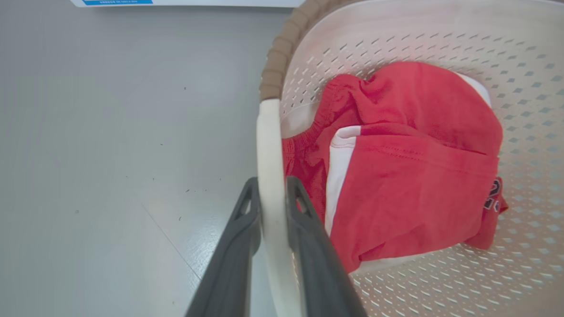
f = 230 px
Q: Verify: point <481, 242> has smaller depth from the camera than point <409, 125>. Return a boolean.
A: false
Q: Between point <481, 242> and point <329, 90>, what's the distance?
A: 21.3 cm
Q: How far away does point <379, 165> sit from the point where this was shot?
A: 18.2 cm
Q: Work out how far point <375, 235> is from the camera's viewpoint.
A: 18.9 cm
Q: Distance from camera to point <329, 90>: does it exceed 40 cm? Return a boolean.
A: false
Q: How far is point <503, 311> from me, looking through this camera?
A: 17.8 cm
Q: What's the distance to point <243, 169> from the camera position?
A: 25.2 cm
